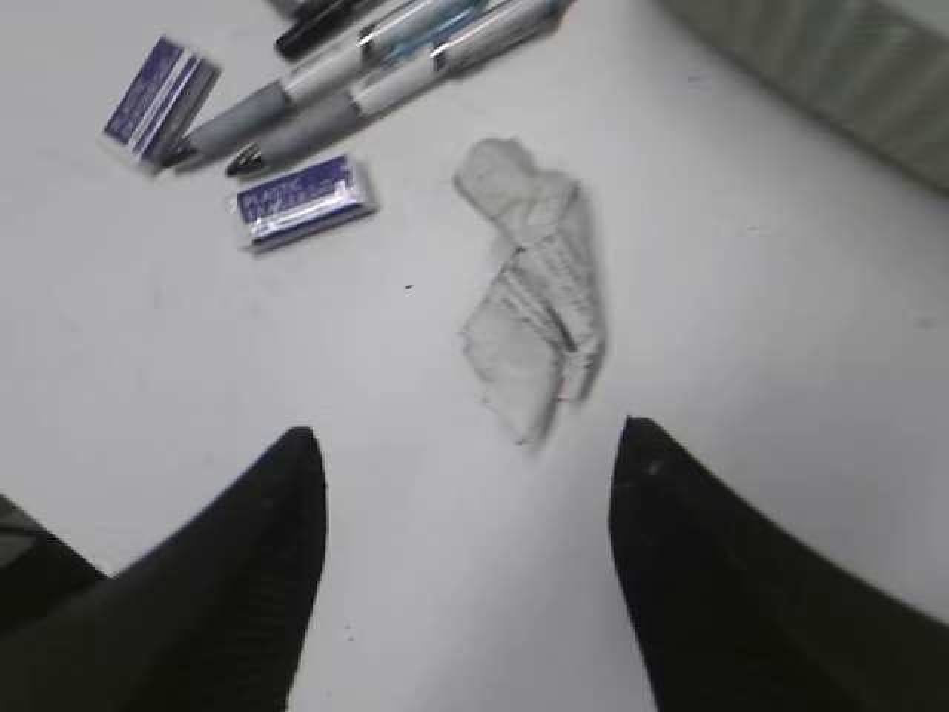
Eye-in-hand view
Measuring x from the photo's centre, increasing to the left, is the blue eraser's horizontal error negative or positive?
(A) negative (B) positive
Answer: B
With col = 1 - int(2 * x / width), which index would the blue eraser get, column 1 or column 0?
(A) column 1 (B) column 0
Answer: A
